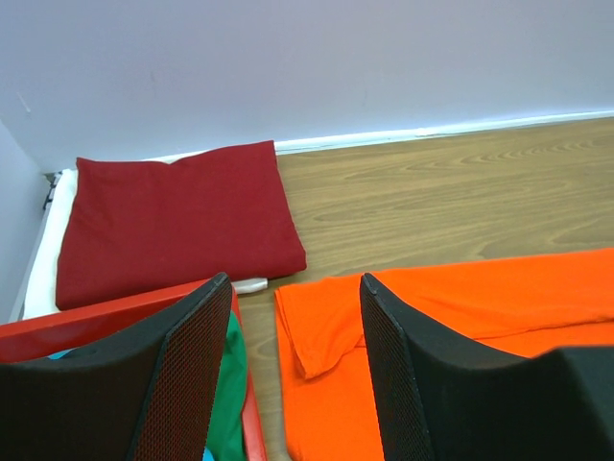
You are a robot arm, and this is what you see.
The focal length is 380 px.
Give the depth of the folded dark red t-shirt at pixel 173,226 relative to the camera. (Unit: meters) ~0.445 meters
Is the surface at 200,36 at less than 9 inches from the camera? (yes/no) No
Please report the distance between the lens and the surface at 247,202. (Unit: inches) ~18.7 inches
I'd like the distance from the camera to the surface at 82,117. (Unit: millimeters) ~527 millimeters
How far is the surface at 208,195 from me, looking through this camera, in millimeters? ~482 millimeters
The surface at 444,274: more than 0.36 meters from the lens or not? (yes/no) Yes
